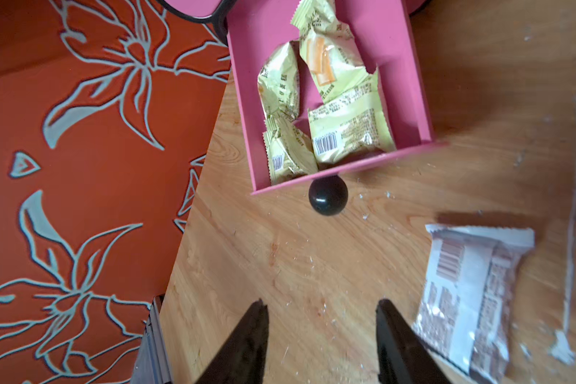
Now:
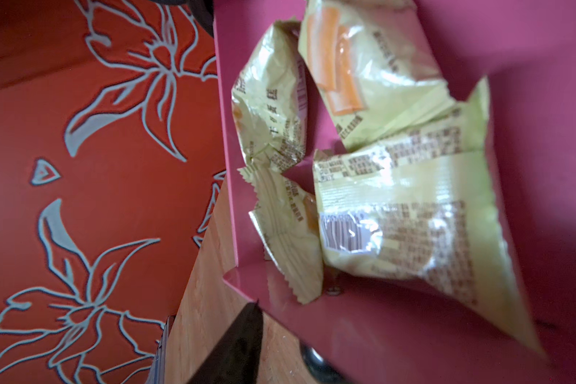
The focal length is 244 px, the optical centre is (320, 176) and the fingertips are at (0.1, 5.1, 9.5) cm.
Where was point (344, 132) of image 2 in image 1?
[325, 94]
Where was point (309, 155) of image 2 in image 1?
[301, 114]
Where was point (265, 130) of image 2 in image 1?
[276, 100]
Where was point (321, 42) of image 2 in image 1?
[315, 51]
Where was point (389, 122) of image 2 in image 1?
[345, 86]
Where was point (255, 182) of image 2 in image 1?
[278, 124]
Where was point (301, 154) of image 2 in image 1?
[296, 114]
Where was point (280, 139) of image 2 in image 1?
[284, 105]
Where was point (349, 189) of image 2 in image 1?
[329, 120]
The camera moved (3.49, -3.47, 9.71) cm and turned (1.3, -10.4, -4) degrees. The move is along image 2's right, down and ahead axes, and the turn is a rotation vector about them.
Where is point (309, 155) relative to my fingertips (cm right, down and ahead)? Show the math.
Same point in image 1: (301, 114)
Lens distortion: small
Without the rotation = (301, 114) rotated by (-1.3, 10.4, 4) degrees = (350, 120)
Disparity in x = 350 - 309 = 41 px
Pixels from centre = 350 - 320 = 30 px
Depth = (focal length * move right - pixels from centre * move ahead) / disparity = (244 * 3.49 - 30 * 9.71) / 41 = (851.56 - 291.3) / 41 = 560.26 / 41 = 13.7 cm
Right of the camera = (x - centre x) * depth / focal length = (309 - 320) * 13.7 / 244 = -0.6 cm
Down from the camera = (y - centre y) * depth / focal length = (155 - 176) * 13.7 / 244 = -1.2 cm
Offset = (right, down, depth) - fingertips = (-0.6, -1.2, 13.7) - (0.1, 5.1, 9.5) = (-0.7, -6.3, 4.2) cm
Between the fingers? no
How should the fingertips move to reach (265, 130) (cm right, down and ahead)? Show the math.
Same point in image 1: (276, 100)
Lens distortion: small
Without the rotation = (276, 100) rotated by (-1.3, 10.4, 4) degrees = (326, 106)
Disparity in x = 326 - 265 = 61 px
Pixels from centre = 326 - 320 = 6 px
Depth = (focal length * move right - pixels from centre * move ahead) / disparity = (244 * 3.49 - 6 * 9.71) / 61 = (851.56 - 58.26) / 61 = 793.3 / 61 = 13.0 cm
Right of the camera ≈ -2.9 cm
Down from the camera ≈ -2.3 cm
Offset = (right, down, depth) - fingertips = (-2.9, -2.3, 13.0) - (0.1, 5.1, 9.5) = (-3.0, -7.4, 3.5) cm
Between the fingers? no
